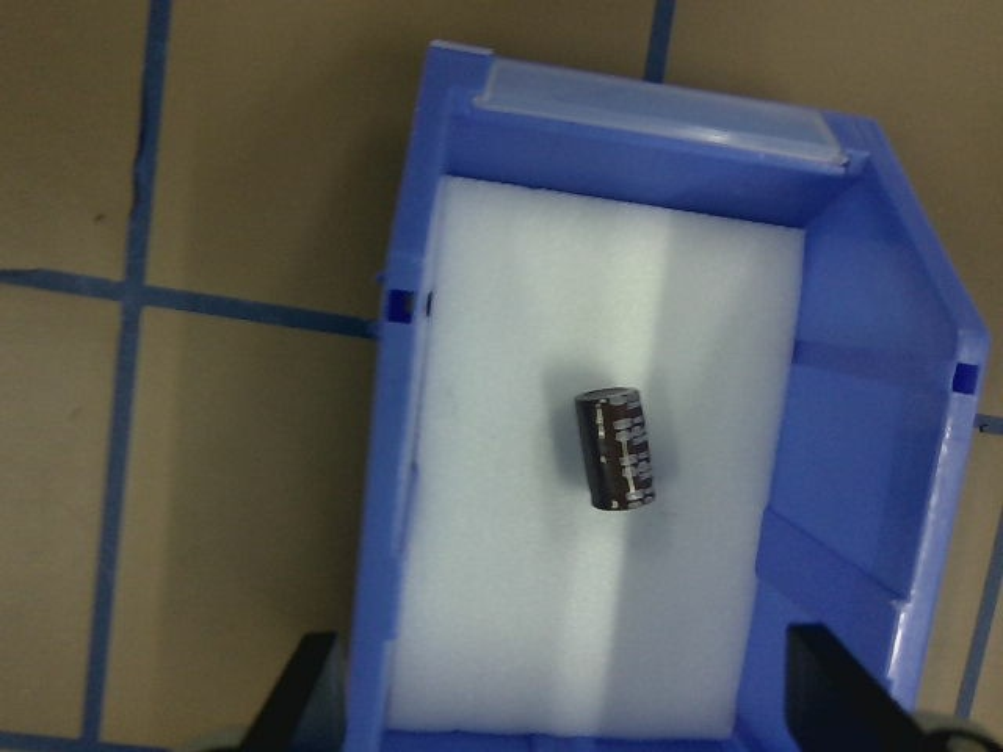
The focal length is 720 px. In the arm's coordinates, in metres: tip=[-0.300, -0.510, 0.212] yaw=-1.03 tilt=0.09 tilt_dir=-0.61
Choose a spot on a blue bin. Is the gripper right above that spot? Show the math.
Blue bin: at (894, 340)
Going straight down, the gripper lands at: (498, 473)
Error right in the image ≈ 0.156 m
Error up in the image ≈ 0.063 m
Image right, in the arm's axes = (cos(yaw), sin(yaw)) = (cos(-1.03), sin(-1.03)) = (0.515, -0.857)
Image up, in the arm's axes = (-sin(yaw), cos(yaw)) = (0.857, 0.515)
Move = error right · image right + error up · image up = 0.156 · (0.515, -0.857) + 0.063 · (0.857, 0.515) = (0.134, -0.101) m
New position = tip + move = (-0.300, -0.510) + (0.134, -0.101) = (-0.166, -0.611) m
Length of the move = √(0.134² + (-0.101)²) = 0.168 m
Lined up (within 0.02 m)? 0.168 ≥ 0.02, so no
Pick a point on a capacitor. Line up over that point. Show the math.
Capacitor: at (611, 415)
Going straight down, the gripper lands at: (498, 473)
Error right in the image ≈ 0.051 m
Error up in the image ≈ 0.030 m
Image right, in the arm's axes = (cos(yaw), sin(yaw)) = (cos(-1.03), sin(-1.03)) = (0.515, -0.857)
Image up, in the arm's axes = (-sin(yaw), cos(yaw)) = (0.857, 0.515)
Move = error right · image right + error up · image up = 0.051 · (0.515, -0.857) + 0.030 · (0.857, 0.515) = (0.052, -0.028) m
New position = tip + move = (-0.300, -0.510) + (0.052, -0.028) = (-0.248, -0.538) m
Length of the move = √(0.052² + (-0.028)²) = 0.059 m
Lined up before the move (within 0.02 m)? 0.059 ≥ 0.02, so no
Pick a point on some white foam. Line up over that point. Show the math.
White foam: at (561, 618)
Going straight down, the gripper lands at: (498, 473)
Error right in the image ≈ 0.031 m
Error up in the image ≈ -0.076 m
Image right, in the arm's axes = (cos(yaw), sin(yaw)) = (cos(-1.03), sin(-1.03)) = (0.515, -0.857)
Image up, in the arm's axes = (-sin(yaw), cos(yaw)) = (0.857, 0.515)
Move = error right · image right + error up · image up = 0.031 · (0.515, -0.857) + (-0.076) · (0.857, 0.515) = (-0.049, -0.066) m
New position = tip + move = (-0.300, -0.510) + (-0.049, -0.066) = (-0.349, -0.576) m
Length of the move = √((-0.049)² + (-0.066)²) = 0.082 m
Lined up before the move (within 0.02 m)? 0.082 ≥ 0.02, so no
